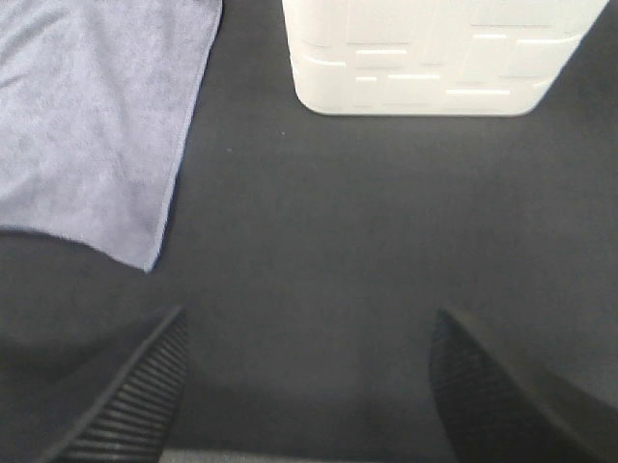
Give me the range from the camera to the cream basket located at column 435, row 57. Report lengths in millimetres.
357 mm.
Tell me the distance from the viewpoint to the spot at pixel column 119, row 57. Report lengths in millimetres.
I'd say 463 mm.
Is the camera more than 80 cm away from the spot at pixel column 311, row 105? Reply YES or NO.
NO
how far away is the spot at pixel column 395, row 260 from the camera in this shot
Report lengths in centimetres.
That's 35.6 cm.
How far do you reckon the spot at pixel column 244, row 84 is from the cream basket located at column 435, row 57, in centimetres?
Straight line: 17.6 cm.
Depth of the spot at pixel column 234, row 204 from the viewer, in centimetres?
Roughly 38.1 cm.
